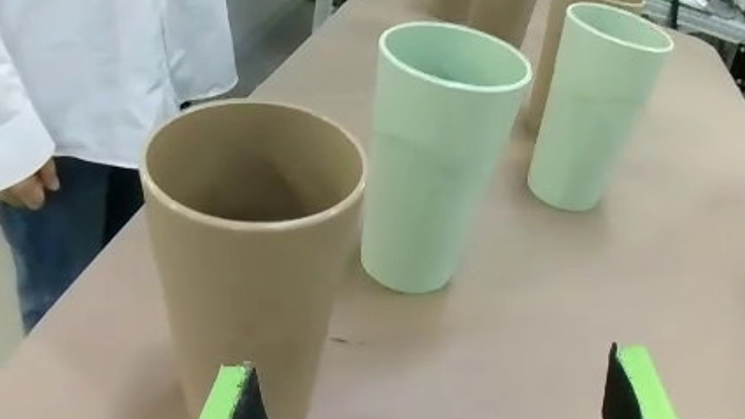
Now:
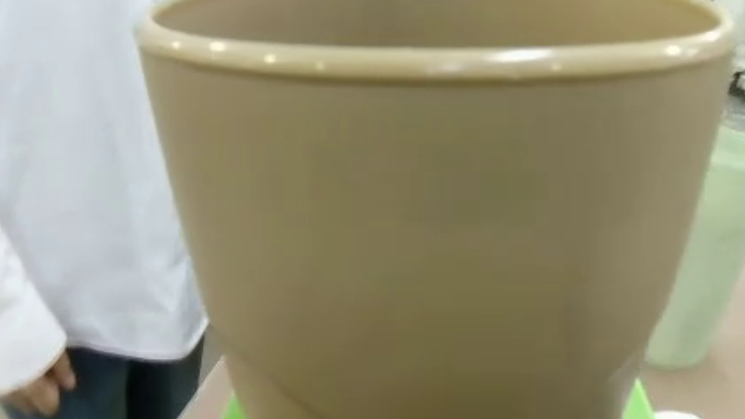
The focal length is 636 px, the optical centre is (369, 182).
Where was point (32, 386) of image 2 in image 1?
[22, 185]
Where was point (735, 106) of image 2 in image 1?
[720, 9]
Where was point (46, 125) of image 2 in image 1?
out of view
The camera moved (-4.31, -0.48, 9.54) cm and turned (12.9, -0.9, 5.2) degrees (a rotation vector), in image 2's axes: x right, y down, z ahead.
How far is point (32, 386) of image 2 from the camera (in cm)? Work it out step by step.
Same point in image 1: (22, 185)
Lens distortion: too large to triangulate
Estimated depth ≈ 46.3 cm
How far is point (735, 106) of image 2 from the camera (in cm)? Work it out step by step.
Same point in image 1: (720, 9)
Lens distortion: too large to triangulate
Estimated depth ≈ 194.0 cm
